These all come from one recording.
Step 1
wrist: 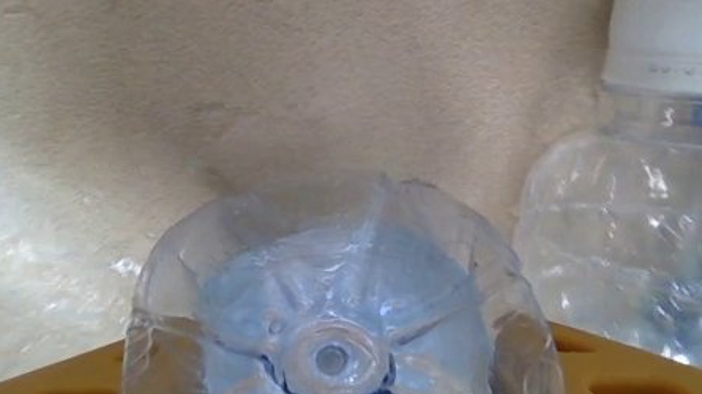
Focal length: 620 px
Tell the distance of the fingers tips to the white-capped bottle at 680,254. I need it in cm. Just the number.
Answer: 7.0
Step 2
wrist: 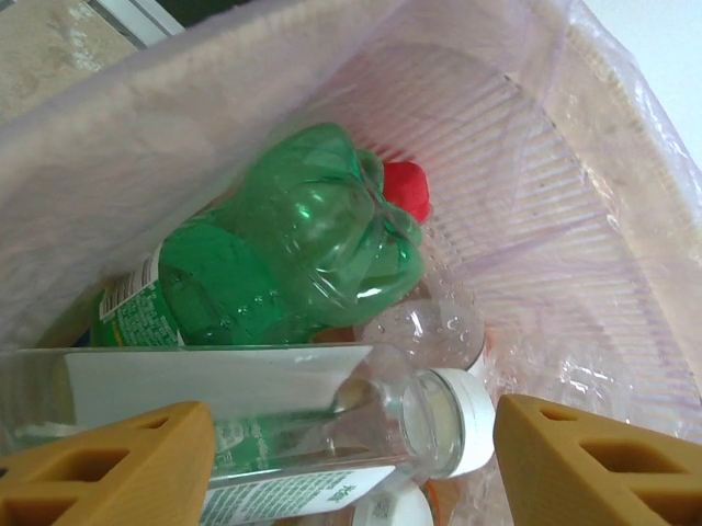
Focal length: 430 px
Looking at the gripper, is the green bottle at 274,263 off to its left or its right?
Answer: left
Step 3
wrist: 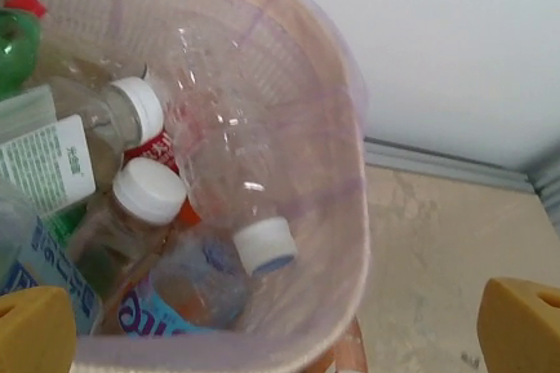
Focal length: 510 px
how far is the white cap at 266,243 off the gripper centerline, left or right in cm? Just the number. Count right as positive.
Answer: -0.2
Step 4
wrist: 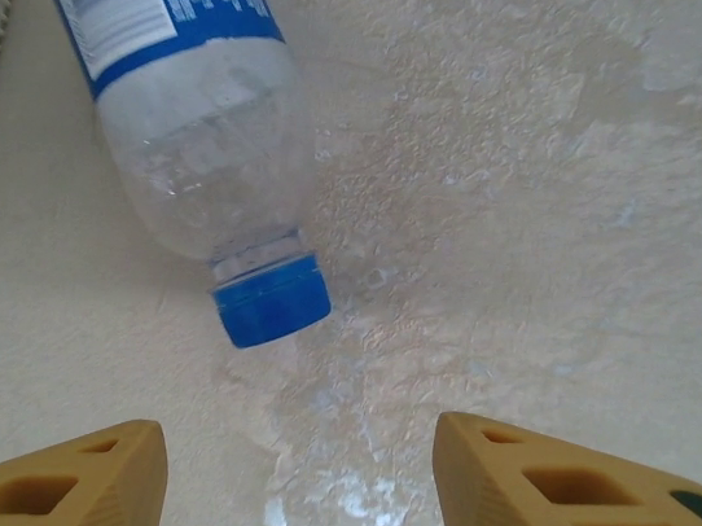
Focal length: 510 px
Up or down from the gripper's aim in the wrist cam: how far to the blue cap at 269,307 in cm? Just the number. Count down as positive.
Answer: -0.4
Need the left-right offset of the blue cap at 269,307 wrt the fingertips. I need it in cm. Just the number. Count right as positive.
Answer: -0.7
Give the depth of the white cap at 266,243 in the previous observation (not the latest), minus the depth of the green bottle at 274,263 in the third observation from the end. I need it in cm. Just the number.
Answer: 14.0
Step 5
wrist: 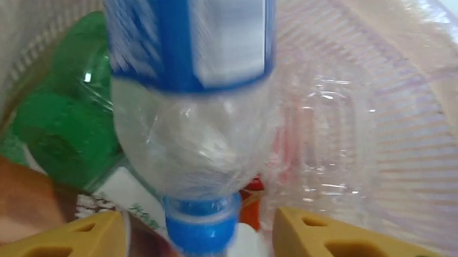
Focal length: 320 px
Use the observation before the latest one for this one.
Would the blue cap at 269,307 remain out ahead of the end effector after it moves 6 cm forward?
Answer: no
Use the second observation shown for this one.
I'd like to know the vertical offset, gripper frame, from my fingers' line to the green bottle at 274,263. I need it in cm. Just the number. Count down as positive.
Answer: -1.6
